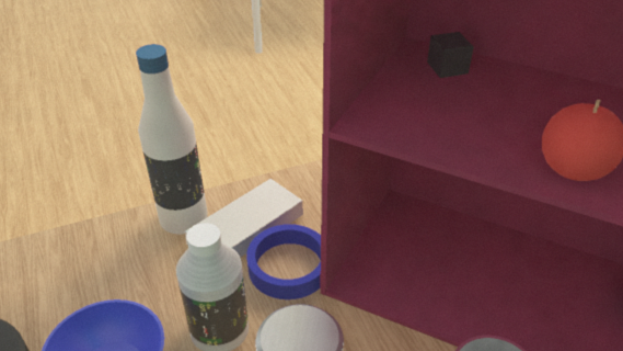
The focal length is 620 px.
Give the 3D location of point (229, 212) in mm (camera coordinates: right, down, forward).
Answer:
(-99, 45, 751)

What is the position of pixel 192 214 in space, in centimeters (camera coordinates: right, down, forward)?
(-14.3, 4.7, 74.6)

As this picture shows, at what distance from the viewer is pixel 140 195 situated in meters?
1.726

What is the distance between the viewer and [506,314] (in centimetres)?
65.7

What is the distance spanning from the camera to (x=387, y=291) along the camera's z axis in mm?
682

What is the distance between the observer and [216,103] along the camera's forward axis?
6.803ft

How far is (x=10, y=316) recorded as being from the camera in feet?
2.184

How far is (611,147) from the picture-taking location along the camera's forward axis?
0.453m

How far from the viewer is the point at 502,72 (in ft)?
2.020

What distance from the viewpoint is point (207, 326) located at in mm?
598

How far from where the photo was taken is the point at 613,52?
57.9cm

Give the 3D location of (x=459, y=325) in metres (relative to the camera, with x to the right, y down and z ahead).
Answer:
(0.157, 0.158, 0.646)
